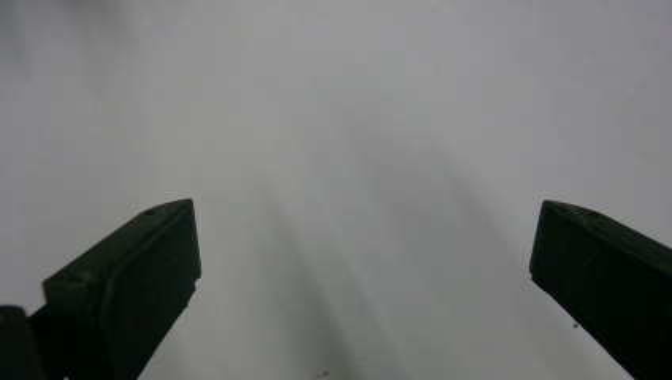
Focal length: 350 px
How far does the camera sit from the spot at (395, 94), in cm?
20.5 centimeters
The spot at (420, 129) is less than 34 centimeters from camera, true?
Yes
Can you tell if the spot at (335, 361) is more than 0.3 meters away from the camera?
No
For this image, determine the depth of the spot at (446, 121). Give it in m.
0.201 meters
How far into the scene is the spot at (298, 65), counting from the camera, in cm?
20.9 centimeters
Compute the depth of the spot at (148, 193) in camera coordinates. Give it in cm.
17.3 centimeters
